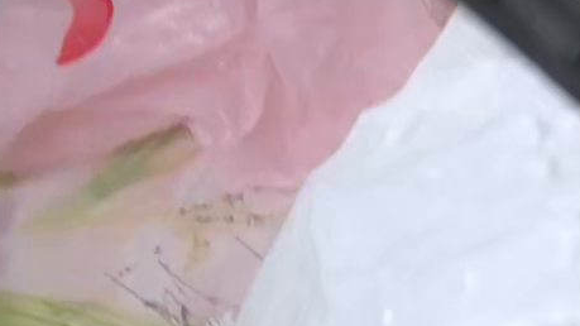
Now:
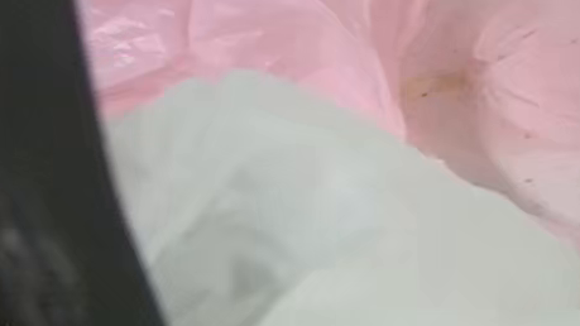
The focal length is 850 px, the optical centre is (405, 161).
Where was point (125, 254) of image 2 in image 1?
moved
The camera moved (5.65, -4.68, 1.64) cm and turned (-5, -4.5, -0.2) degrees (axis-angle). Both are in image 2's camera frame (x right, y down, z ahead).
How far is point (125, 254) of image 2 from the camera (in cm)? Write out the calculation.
In image 1: it moved, so can't triangulate
Depth by eye ≈ 6.2 cm
